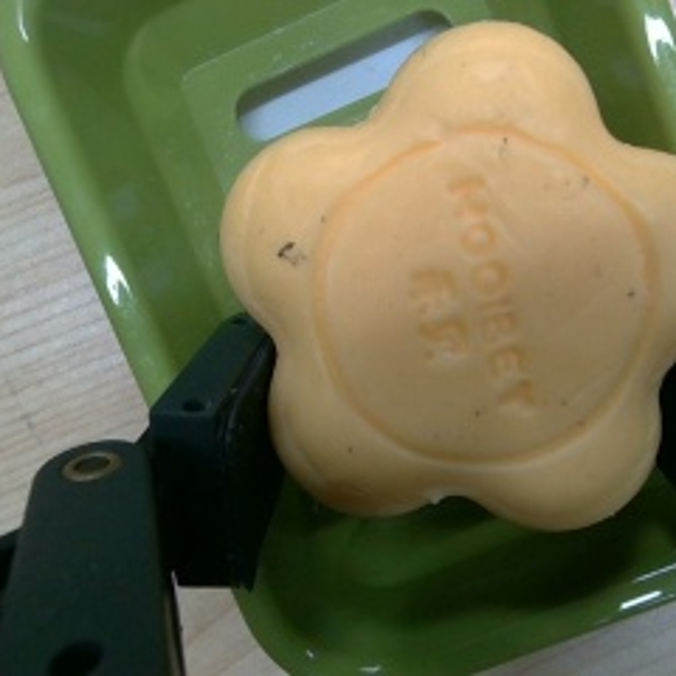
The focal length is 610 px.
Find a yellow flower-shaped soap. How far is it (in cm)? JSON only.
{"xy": [485, 257], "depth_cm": 6.3}
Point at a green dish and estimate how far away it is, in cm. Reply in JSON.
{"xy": [426, 592], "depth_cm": 11.1}
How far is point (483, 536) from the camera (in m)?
0.106
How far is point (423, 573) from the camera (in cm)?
11.6
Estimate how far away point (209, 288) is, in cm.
10.9
